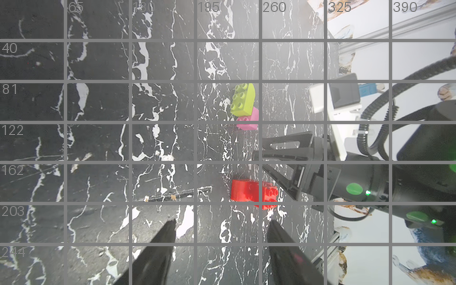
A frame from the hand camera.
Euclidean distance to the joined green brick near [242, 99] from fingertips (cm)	18.9
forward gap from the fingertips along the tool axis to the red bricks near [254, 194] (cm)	13.1
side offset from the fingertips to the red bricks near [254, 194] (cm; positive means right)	5.2
